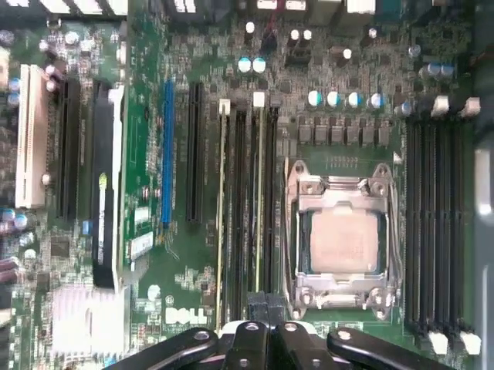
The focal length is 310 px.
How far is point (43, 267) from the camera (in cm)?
19.5
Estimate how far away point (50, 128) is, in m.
0.196
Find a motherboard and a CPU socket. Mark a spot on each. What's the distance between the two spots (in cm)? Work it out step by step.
Motherboard: at (214, 157), depth ~ 20.0 cm
CPU socket: at (342, 256), depth ~ 19.4 cm
Offset in the image plane ~ 10.3 cm
Depth offset = 20.0 - 19.4 = 0.6 cm
Total distance = sqrt(offset in the image plane**2 + depth offset**2) = sqrt(10.3**2 + 0.6**2) = 10.3 cm
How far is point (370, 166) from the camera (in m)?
0.203
